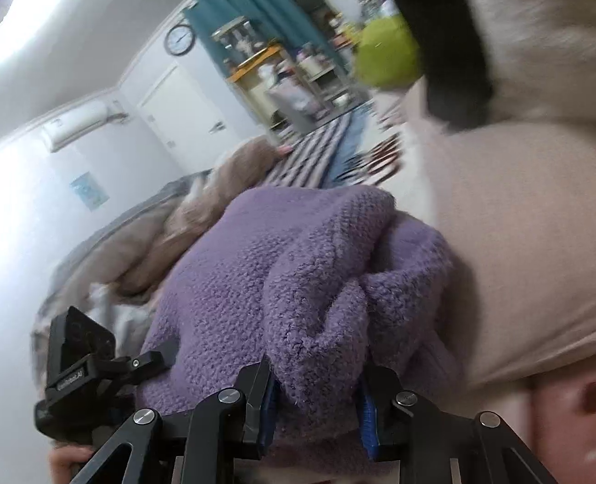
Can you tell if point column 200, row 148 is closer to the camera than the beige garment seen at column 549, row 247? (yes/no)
no
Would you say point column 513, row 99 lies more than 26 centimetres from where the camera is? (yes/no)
no
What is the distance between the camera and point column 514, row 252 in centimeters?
11.1 centimetres
